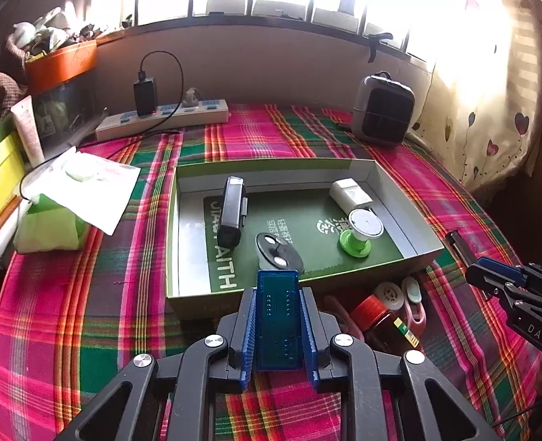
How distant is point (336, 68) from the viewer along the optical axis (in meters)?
0.493

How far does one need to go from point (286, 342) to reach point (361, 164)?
24.5cm

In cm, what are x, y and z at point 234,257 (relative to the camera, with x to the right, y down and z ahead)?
(-3.1, 3.1, 19.5)

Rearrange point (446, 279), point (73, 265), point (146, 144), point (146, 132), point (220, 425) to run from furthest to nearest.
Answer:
point (146, 132) → point (146, 144) → point (446, 279) → point (73, 265) → point (220, 425)

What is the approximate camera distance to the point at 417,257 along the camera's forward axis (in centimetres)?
17.5

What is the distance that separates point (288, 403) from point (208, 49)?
2.070 ft

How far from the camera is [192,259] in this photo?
188mm

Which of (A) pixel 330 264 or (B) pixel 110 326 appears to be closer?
(B) pixel 110 326

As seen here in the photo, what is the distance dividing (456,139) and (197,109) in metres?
0.649

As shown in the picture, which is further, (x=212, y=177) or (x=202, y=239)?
(x=212, y=177)

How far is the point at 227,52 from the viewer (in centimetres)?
44.8

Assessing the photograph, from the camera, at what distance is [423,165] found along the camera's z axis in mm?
403

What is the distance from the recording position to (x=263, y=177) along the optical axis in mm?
261

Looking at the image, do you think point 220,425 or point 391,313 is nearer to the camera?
point 220,425

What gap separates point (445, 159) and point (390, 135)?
289mm

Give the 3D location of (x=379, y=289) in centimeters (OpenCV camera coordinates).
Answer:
(8.5, 5.3, 16.6)

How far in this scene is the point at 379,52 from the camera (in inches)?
18.09

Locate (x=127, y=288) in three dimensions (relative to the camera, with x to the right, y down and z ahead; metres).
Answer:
(-0.119, 0.054, 0.163)

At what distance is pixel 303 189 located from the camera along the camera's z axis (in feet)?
0.910

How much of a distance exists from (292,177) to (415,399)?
249 mm

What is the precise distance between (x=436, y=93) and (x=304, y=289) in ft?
2.344

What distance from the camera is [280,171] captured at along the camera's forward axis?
0.262 meters

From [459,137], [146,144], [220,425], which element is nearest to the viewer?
[220,425]
